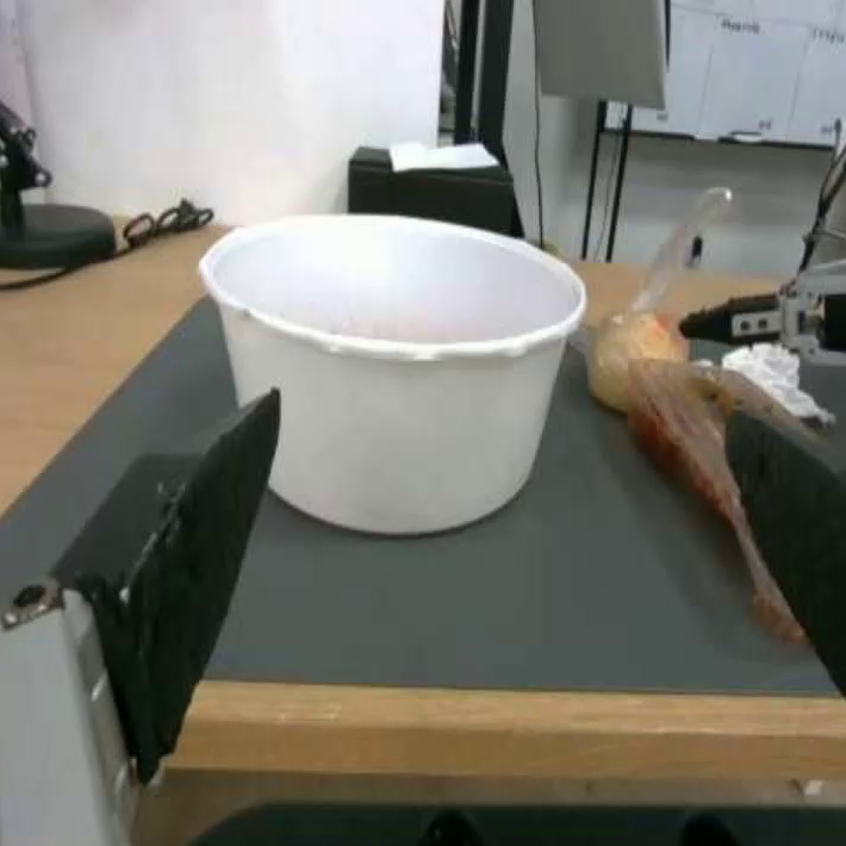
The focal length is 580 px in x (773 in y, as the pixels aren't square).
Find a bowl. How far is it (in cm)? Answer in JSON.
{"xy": [397, 366], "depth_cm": 27.0}
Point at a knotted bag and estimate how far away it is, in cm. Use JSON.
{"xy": [629, 354], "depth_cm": 44.7}
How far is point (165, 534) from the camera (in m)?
0.083
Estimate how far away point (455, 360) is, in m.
0.276
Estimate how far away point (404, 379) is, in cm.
27.5
